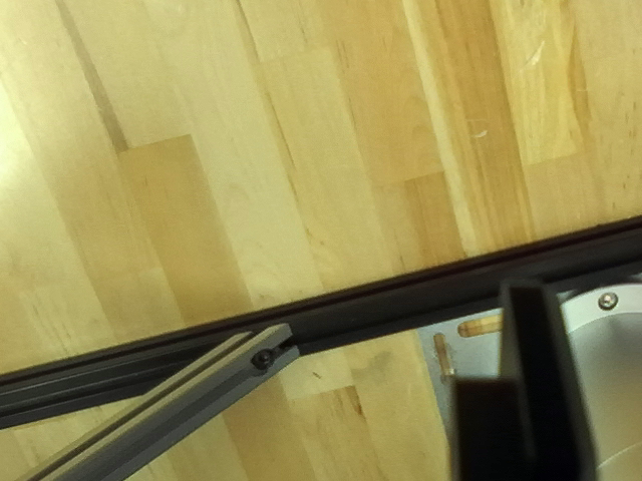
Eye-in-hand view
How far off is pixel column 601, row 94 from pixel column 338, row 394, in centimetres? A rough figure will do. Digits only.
20
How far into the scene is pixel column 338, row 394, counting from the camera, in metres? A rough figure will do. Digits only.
0.54
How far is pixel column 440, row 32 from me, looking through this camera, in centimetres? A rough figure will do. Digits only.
47
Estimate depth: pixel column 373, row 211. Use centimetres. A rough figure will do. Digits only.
50
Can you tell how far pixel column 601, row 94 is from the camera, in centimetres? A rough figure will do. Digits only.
47
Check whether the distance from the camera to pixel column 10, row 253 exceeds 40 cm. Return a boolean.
True
